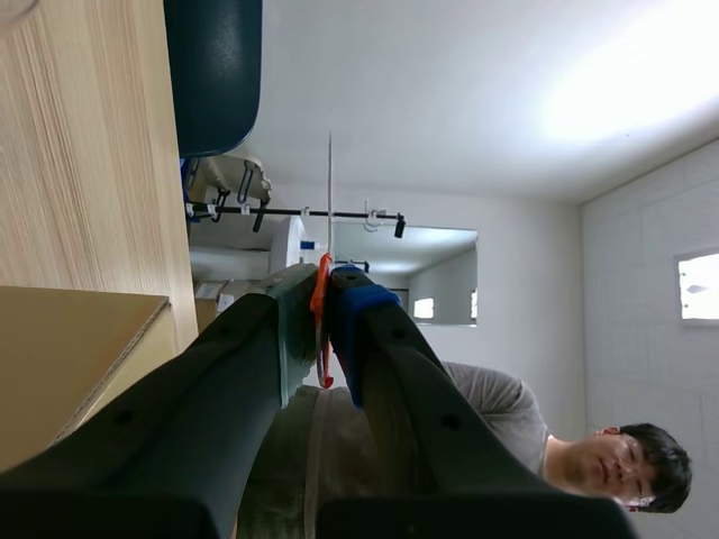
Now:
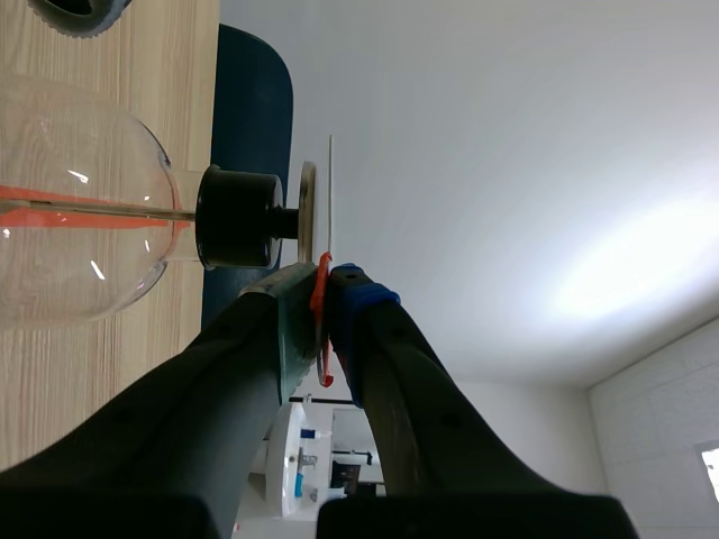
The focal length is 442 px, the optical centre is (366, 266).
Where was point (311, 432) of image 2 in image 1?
[311, 244]
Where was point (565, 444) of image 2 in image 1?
[552, 255]
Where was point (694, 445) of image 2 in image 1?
[675, 255]
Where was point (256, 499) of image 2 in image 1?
hidden
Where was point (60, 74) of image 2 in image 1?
out of view
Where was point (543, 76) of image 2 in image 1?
out of view
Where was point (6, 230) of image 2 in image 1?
out of view
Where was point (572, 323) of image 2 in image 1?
[580, 136]
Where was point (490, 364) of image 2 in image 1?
[489, 179]
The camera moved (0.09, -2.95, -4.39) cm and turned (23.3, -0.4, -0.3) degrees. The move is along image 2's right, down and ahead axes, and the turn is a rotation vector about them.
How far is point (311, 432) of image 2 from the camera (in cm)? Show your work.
Same point in image 1: (311, 244)
Lens distortion: small
Corrected for the turn = (311, 244) rotated by (-23.3, 0.4, 0.3) degrees = (310, 430)
Parallax in y = 430 − 432 = -2 px, too small to triangulate
Estimated depth ≈ 244.1 cm
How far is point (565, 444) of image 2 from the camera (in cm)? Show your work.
Same point in image 1: (552, 255)
Lens distortion: small
Corrected for the turn = (552, 255) rotated by (-23.3, 0.4, 0.3) degrees = (570, 445)
Parallax in x = 570 − 565 = 5 px, too small to triangulate
Estimated depth ≈ 247.3 cm
